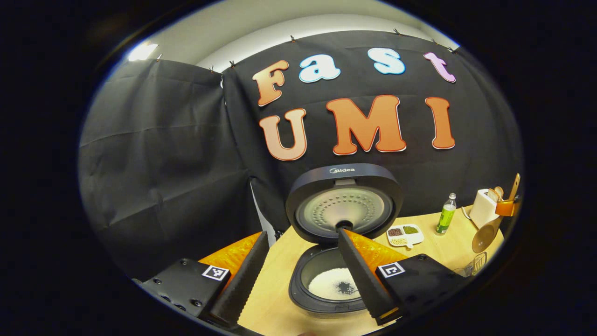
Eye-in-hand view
I'd like the distance from the camera to the spot at 271,271. No need to be exact.
Answer:
44cm.
I'd like the distance from the camera to the spot at 357,205. No need to be exact.
Answer:
27cm.
I'd like the distance from the camera to the spot at 208,148. No need to be exact.
Answer:
76cm.
I'd like the distance from the camera to the spot at 329,149. No need to be exact.
Answer:
74cm.
I'd like the distance from the camera to the spot at 267,114. No need to be exact.
Answer:
85cm.
I'd like the distance from the camera to the spot at 253,201. No need to be exact.
Answer:
110cm.
